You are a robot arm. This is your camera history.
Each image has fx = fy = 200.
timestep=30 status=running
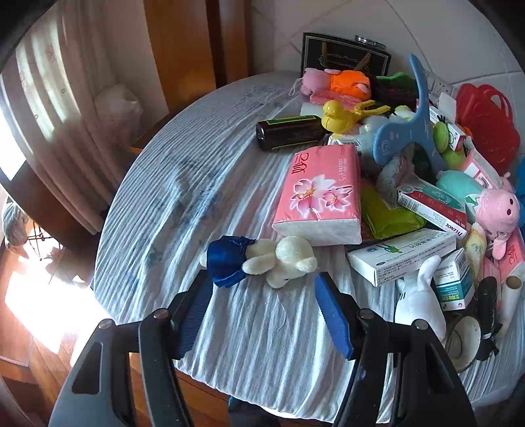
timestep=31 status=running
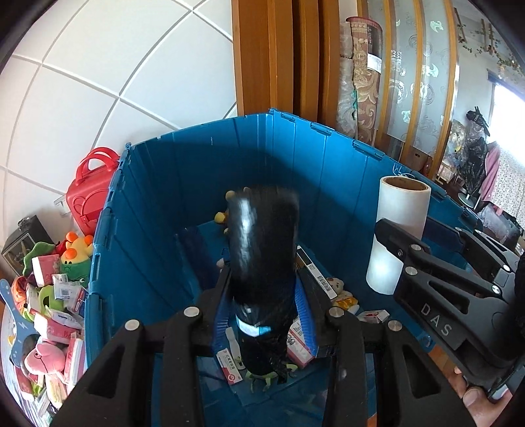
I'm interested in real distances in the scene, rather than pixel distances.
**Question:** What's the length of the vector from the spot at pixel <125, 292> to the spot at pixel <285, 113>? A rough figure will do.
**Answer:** 48cm

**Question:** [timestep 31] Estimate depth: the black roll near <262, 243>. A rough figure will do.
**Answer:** 9cm

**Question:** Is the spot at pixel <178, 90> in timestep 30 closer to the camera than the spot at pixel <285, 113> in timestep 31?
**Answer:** Nope

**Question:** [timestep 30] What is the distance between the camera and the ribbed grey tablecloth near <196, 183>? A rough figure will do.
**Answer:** 28cm

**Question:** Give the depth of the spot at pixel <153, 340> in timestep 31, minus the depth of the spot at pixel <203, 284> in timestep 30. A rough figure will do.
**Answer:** -4cm

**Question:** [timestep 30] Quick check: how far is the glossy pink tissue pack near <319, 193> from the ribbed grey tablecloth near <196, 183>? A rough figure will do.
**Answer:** 18cm

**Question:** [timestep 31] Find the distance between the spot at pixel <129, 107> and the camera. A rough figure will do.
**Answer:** 50cm

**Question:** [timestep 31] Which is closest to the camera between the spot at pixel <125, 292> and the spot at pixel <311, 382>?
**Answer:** The spot at pixel <125, 292>

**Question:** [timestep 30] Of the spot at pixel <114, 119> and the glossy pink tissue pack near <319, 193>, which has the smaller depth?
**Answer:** The glossy pink tissue pack near <319, 193>

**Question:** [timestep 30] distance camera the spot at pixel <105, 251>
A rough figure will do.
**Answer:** 22cm

